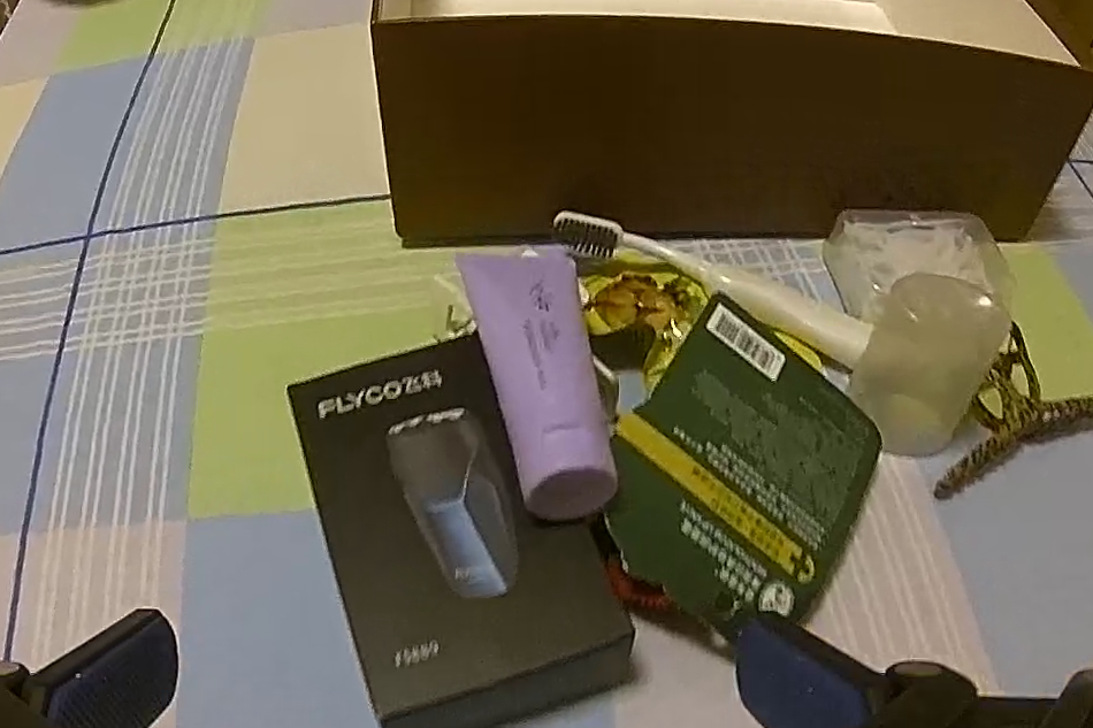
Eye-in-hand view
**Would it be a mistake to say the large brown box at (643, 33) is bigger than the purple tube?**
no

**Is the arm more likely to bump nearby things while moving the purple tube than while moving the large brown box at (643, 33)?**
no

